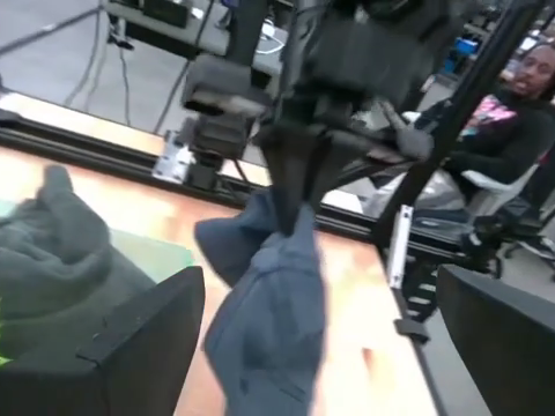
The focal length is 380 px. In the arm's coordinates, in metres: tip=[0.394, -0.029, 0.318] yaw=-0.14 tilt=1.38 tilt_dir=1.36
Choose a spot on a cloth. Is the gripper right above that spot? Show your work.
Cloth: pixel (41, 259)
Spot straight below the gripper: below the picture
Gap right in the picture ≈ -0.153 m
Gap up in the picture ≈ 0.155 m
Picture right, in the arm's axes = (cos(yaw), sin(yaw)) = (cos(-0.14), sin(-0.14)) = (0.990, -0.140)
Picture up, in the arm's axes = (-sin(yaw), cos(yaw)) = (0.140, 0.990)
Move = gap right * picture right + gap up * picture up = -0.153 * (0.990, -0.140) + 0.155 * (0.140, 0.990) = (-0.130, 0.175) m
Goal = tip + move = (0.394, -0.029) + (-0.130, 0.175) = (0.264, 0.146) m
Length of the move = sqrt((-0.130)^2 + 0.175^2) = 0.218 m
Lined up (within 0.02 m)? 0.218 >= 0.02, so no
